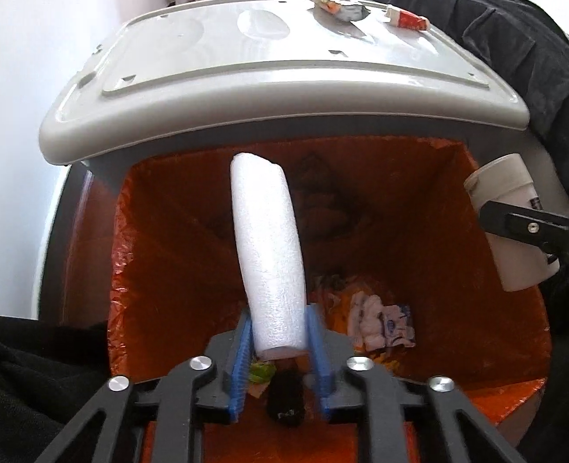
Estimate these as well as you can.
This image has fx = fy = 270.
How far from the camera would you say the spot at pixel (271,196) is (inches)? Roughly is fine.
5 inches
What is the distance between the camera and the spot at pixel (485,200)?
A) 1 inch
B) 5 inches
C) 3 inches
B
At what distance from the camera does the spot at pixel (453,308) appear?
A) 3 inches
B) 6 inches
C) 23 inches
D) 11 inches
D
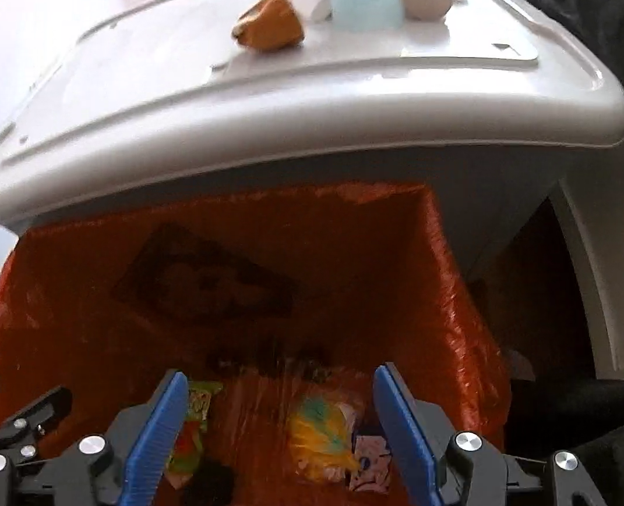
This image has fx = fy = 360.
How far from the camera would you say the spot at pixel (430,207) is?
A) 8 inches
B) 3 inches
C) 5 inches
A
What is the distance between the camera and the spot at pixel (69,324)?
A) 11 inches
B) 7 inches
A
At what distance from the camera does the spot at pixel (429,466) appear?
A) 2 inches
B) 5 inches
C) 8 inches
D) 3 inches
D
